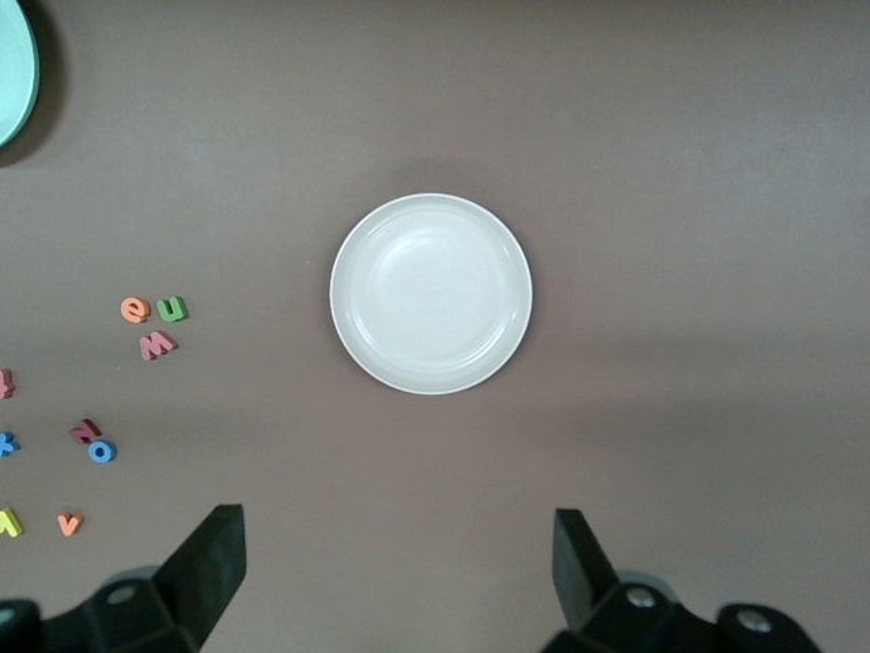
Give the distance from the end effector fingertips to the plate at x=430, y=285. Round it. about 39 centimetres
